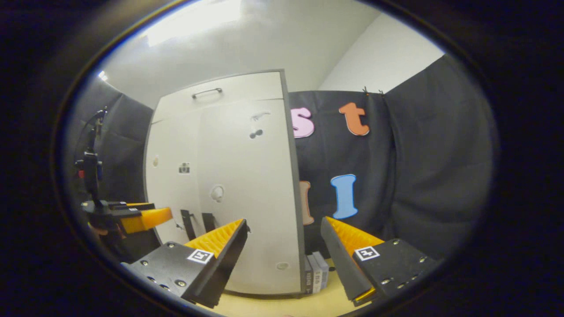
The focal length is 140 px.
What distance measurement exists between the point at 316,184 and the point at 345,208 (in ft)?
0.81

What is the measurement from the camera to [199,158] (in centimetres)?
32.2

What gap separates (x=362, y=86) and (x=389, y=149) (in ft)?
2.28

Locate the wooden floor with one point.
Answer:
(273,304)

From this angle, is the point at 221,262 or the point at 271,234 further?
the point at 271,234

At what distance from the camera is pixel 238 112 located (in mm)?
354

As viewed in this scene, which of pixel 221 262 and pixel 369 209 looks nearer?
pixel 221 262

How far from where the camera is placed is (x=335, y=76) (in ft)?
5.50

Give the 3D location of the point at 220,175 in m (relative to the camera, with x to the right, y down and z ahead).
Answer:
(-0.151, 0.037, 0.317)

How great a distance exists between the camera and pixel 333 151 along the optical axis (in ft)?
2.56

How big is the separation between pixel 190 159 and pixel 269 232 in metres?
0.30

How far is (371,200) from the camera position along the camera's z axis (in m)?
0.69

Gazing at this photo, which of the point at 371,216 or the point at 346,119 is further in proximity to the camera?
the point at 346,119

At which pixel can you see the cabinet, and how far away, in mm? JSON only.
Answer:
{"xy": [246, 185], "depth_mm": 320}

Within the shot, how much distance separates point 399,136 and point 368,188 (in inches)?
18.52

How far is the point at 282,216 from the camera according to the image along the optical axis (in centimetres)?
31.7

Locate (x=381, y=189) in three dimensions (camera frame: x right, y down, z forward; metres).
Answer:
(0.595, 0.189, 0.692)

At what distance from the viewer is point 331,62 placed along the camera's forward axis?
60.17 inches

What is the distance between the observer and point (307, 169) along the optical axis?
30.62 inches
